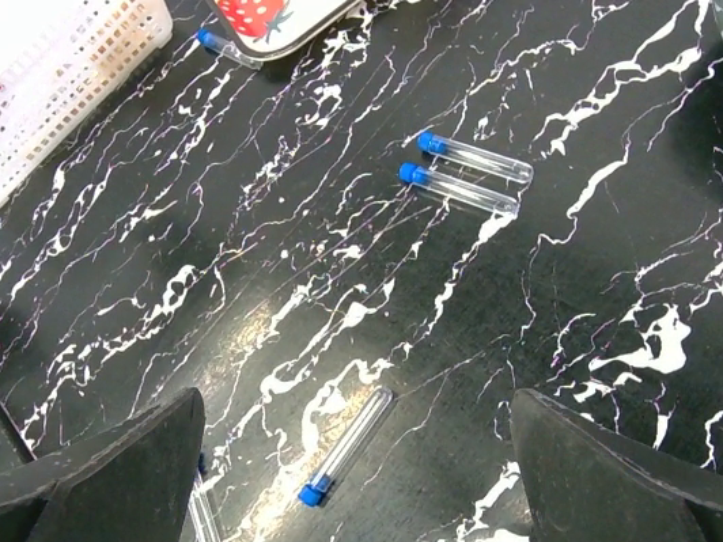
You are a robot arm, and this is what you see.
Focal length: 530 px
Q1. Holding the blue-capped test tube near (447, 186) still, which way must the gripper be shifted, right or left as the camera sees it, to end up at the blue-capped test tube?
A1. right

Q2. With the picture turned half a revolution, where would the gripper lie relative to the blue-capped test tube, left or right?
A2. right

